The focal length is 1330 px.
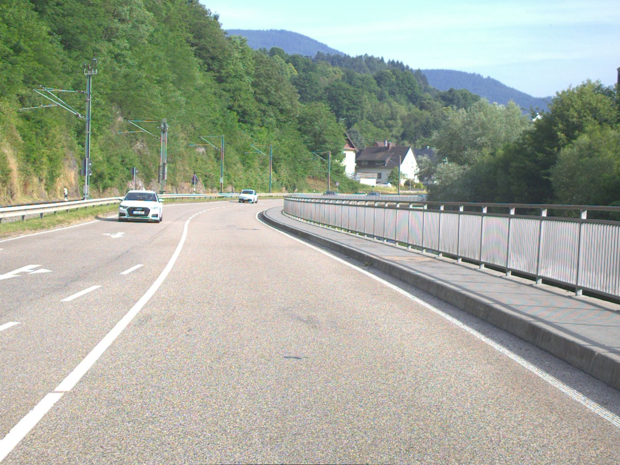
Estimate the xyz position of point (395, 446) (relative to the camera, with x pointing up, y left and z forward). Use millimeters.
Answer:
(-1237, -499, 7757)

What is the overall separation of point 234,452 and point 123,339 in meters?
5.32

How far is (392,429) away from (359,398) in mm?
1317

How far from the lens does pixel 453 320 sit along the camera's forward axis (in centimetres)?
1489

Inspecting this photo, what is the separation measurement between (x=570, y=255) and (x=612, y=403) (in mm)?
9705

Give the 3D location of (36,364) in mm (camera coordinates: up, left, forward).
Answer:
(-1074, 2233, 10818)

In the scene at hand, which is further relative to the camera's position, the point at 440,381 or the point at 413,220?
the point at 413,220

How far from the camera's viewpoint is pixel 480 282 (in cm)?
1840

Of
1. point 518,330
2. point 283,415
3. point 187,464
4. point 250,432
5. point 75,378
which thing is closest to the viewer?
point 187,464

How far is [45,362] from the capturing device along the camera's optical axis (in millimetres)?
10971

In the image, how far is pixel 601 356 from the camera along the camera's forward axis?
36.5ft

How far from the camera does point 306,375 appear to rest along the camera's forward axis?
10.4 m

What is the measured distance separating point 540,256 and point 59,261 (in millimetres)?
8865

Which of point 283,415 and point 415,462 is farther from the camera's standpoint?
point 283,415

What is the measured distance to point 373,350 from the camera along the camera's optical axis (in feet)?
39.8

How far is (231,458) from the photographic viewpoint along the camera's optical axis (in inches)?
284

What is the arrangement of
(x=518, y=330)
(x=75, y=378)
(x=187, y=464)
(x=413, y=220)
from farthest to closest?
(x=413, y=220) → (x=518, y=330) → (x=75, y=378) → (x=187, y=464)

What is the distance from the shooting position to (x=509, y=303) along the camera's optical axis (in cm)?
1524

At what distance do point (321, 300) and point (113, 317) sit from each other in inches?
134

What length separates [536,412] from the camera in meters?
8.90

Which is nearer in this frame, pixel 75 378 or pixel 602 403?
pixel 602 403

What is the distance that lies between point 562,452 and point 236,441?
1.86 metres

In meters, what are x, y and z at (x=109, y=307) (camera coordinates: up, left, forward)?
(-0.88, 2.36, 15.61)
